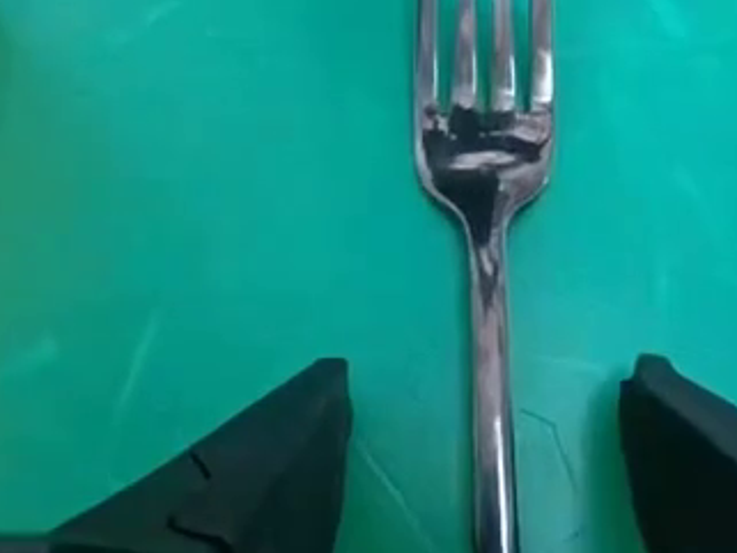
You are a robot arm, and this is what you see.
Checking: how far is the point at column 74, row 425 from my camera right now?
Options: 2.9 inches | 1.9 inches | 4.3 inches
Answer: 4.3 inches
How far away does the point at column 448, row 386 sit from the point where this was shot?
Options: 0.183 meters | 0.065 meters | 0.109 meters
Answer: 0.109 meters
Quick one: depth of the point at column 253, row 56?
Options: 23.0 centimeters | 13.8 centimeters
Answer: 13.8 centimeters
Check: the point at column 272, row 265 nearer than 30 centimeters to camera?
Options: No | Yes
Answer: Yes
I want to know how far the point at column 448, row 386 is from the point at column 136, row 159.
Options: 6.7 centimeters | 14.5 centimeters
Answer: 6.7 centimeters
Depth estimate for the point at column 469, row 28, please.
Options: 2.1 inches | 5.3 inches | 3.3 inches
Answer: 5.3 inches
